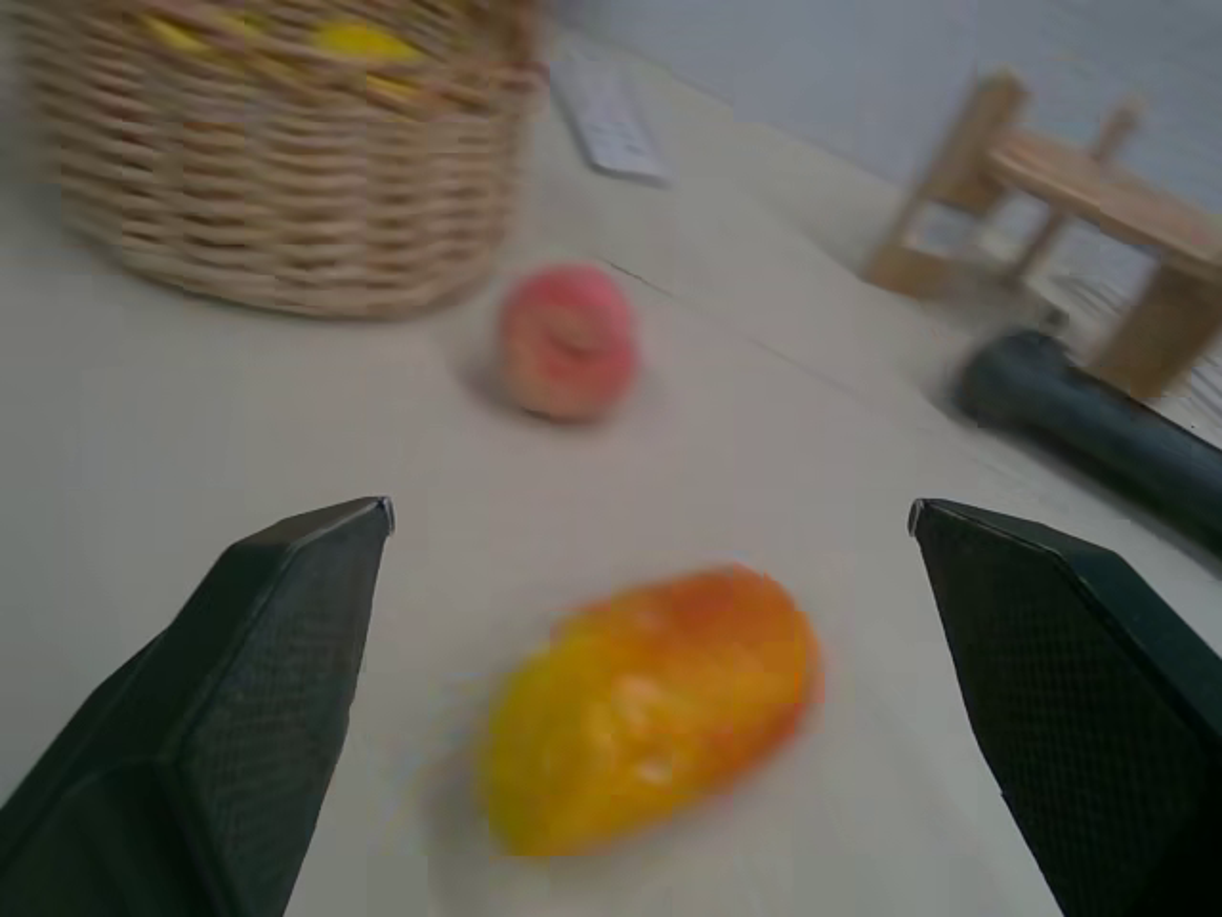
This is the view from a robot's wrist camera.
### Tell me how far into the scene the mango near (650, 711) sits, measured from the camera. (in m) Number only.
0.179

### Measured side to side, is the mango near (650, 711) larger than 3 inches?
no

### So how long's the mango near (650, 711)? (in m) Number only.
0.096

